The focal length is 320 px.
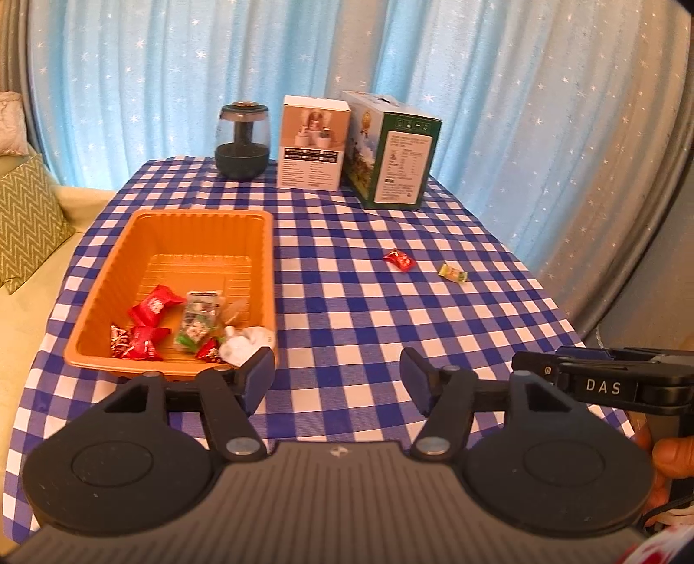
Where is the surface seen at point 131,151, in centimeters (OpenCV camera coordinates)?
(-73.7, -43.8, 92.2)

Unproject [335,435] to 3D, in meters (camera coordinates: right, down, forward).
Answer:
(-0.003, 0.157, 0.290)

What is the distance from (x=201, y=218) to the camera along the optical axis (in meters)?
0.437

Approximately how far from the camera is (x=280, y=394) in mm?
317

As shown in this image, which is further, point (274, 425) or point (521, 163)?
point (521, 163)

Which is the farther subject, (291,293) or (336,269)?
(336,269)

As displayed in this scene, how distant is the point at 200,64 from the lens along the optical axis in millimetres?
753

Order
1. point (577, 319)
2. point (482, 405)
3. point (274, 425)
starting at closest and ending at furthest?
point (482, 405), point (274, 425), point (577, 319)

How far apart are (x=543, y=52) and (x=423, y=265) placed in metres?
0.779

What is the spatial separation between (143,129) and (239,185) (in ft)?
1.914

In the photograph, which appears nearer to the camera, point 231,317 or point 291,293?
point 231,317

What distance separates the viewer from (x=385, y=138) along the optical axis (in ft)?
1.818

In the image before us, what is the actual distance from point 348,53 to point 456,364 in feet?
2.413

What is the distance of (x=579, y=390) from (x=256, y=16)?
99.5 cm

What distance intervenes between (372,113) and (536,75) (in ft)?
1.971

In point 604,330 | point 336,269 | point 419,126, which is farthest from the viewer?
point 604,330

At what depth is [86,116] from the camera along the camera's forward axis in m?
0.836

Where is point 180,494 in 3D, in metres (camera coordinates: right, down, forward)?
(-0.028, 0.039, 0.042)

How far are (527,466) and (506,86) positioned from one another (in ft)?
3.333

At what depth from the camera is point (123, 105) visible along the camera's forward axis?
80.1cm

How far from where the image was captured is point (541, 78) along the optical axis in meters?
0.685

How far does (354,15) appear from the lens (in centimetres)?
60.4

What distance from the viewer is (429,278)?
50.7 centimetres
